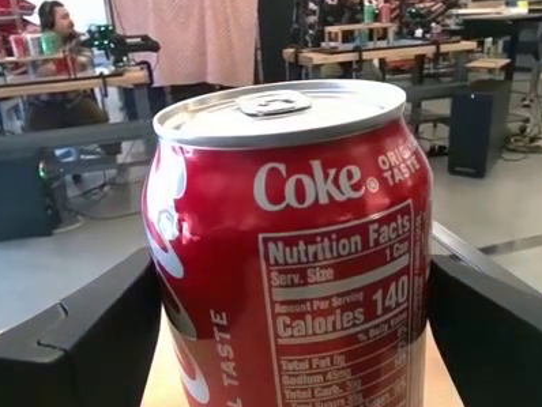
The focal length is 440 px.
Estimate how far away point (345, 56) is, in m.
2.904
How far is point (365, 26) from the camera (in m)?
3.018
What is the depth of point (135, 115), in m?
2.936
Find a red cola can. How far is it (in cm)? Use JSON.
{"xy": [288, 208], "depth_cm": 7.3}
